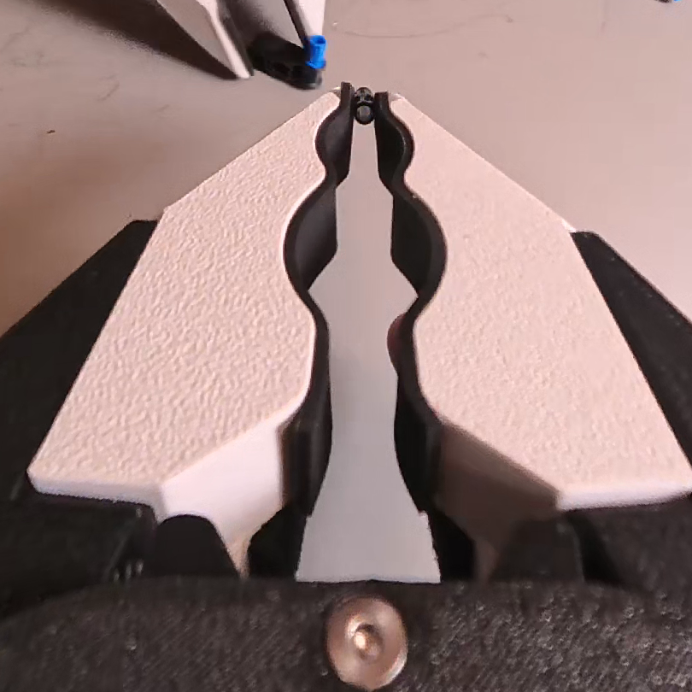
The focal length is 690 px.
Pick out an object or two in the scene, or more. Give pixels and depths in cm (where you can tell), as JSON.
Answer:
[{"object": "short black pin", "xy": [363, 107]}, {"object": "connector", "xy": [292, 51], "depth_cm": 18.9}]

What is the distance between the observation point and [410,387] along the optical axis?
0.257ft

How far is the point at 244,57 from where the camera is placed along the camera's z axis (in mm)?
182

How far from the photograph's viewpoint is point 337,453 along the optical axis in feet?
0.571

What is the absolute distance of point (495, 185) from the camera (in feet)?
0.326

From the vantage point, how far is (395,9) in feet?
0.660

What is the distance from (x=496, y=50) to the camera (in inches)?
7.91

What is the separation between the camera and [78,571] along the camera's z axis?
2.57 inches
